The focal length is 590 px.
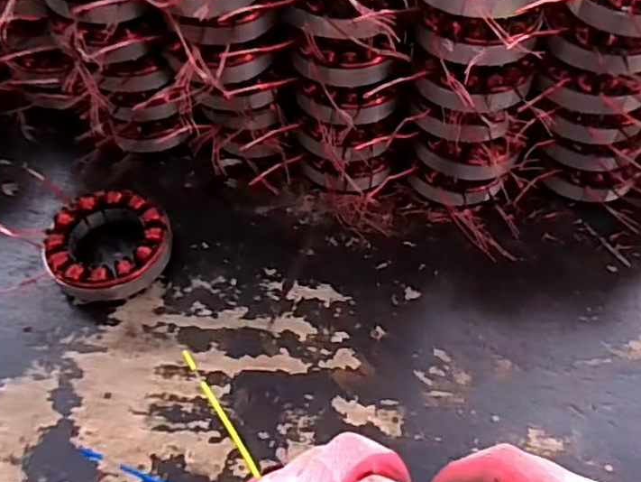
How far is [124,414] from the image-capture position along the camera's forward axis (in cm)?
39.1

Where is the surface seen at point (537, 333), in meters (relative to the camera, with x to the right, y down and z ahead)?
(0.155, 0.065, 0.421)

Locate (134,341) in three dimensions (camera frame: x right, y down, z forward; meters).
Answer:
(-0.129, 0.069, 0.421)

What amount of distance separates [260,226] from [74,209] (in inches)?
5.54

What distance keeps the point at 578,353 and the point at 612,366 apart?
23 mm

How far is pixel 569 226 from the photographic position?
0.47m

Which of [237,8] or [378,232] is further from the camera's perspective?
[378,232]

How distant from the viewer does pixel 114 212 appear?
1.515ft

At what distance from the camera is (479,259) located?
45.3 cm

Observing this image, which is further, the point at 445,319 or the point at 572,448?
the point at 445,319

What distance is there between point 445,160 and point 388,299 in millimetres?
114

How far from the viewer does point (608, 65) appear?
357 mm

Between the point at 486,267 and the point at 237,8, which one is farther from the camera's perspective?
the point at 486,267

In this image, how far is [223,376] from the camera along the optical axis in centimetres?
40.5

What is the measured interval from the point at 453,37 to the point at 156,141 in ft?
0.87

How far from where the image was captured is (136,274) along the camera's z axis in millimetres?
427

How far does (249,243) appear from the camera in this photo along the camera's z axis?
18.59 inches

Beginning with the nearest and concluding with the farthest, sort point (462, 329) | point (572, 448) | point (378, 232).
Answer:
point (572, 448), point (462, 329), point (378, 232)

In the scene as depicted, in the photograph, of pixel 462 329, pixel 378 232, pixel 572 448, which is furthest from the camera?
pixel 378 232

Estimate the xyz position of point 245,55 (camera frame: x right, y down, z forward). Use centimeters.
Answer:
(-5.5, -13.8, 42.7)

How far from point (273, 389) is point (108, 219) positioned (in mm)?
187

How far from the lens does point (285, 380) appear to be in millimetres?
403

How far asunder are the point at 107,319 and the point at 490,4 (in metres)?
0.34
